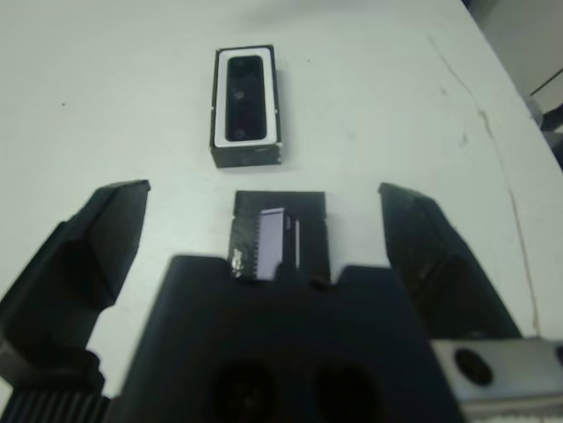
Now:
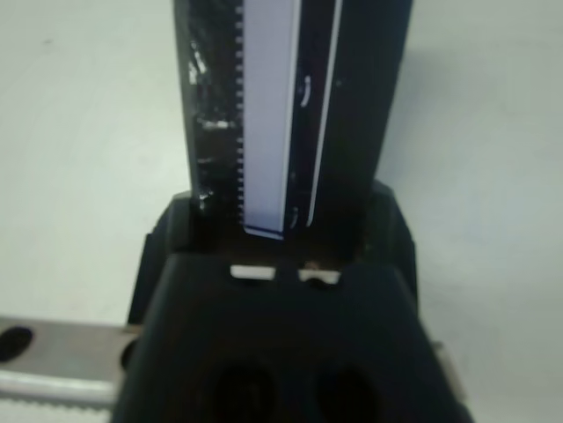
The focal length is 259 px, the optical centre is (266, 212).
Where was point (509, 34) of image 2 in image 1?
[361, 103]
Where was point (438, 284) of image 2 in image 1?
[342, 228]
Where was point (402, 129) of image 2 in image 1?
[310, 147]
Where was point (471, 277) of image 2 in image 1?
[360, 222]
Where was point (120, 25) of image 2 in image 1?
[138, 97]
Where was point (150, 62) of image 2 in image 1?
[157, 116]
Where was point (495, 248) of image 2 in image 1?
[371, 205]
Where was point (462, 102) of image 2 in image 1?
[340, 134]
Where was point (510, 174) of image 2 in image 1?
[371, 166]
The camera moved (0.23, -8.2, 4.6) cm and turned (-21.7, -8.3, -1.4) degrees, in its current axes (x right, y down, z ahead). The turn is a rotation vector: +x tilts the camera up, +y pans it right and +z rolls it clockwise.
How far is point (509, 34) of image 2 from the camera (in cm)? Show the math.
Same point in image 1: (361, 103)
Lens distortion: too large to triangulate
Depth by eye ≈ 11.0 cm
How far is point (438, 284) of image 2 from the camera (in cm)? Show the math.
Same point in image 1: (342, 228)
Lens distortion: small
Without the rotation = (342, 228) rotated by (21.7, 8.3, 1.4) degrees = (391, 127)
Disparity in y = 127 − 284 = -157 px
Pixels from centre = 127 − 212 = -85 px
Depth = (focal length × move down − pixels from centre × move ahead) ÷ disparity = (259 × (-8.2) − (-85) × 4.6) ÷ (-157) = (-2123.8 − (-391)) ÷ (-157) = -1732.8 ÷ (-157) = 11.0 cm
